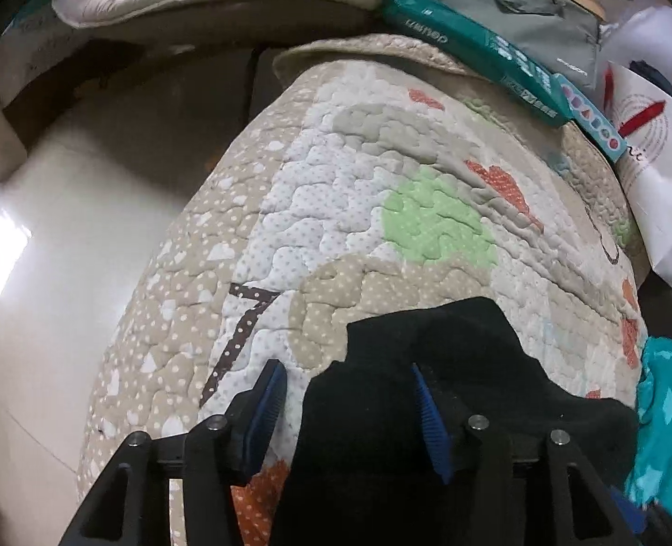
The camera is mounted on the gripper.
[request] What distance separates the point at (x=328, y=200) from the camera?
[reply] 16.7 centimetres.
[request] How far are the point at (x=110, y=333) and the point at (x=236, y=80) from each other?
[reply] 79.5 centimetres.
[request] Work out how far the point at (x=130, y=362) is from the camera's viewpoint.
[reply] 12.4 centimetres.
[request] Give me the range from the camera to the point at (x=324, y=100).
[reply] 22.1 centimetres.
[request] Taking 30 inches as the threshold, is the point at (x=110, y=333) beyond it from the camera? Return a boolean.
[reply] False
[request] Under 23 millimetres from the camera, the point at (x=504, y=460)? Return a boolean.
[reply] False
